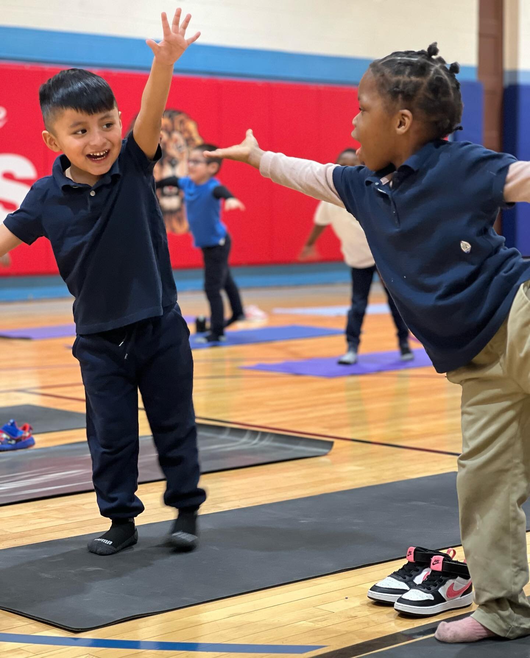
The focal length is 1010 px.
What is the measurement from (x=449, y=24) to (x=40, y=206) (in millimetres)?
11119

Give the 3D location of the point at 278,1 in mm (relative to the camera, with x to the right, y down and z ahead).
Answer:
(146, -3661, 11312)

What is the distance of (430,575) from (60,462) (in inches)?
69.5

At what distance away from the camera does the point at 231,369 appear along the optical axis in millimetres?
6008

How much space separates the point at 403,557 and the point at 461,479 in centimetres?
53

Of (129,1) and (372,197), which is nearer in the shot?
(372,197)

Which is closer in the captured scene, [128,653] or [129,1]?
[128,653]

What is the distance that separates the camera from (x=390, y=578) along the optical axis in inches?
85.2

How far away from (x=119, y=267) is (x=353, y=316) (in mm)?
3659

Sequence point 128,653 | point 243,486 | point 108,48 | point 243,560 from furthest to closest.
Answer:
point 108,48 → point 243,486 → point 243,560 → point 128,653

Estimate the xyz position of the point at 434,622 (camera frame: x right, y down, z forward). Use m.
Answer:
(0.34, 0.59, 2.05)

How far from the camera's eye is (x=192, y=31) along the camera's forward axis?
10.6m

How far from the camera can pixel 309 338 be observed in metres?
7.50

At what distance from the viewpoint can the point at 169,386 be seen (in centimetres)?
258

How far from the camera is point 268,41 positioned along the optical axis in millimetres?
11258

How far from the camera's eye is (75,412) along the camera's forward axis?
15.1ft

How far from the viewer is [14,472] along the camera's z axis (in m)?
3.43

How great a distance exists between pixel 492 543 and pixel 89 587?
2.94 feet

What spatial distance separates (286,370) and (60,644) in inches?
158

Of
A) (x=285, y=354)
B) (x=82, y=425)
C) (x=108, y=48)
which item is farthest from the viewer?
(x=108, y=48)

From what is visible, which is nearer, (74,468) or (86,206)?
(86,206)

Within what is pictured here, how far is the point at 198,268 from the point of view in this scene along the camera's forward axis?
35.6ft

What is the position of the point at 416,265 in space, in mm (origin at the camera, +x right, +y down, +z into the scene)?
(294, -123, 1962)
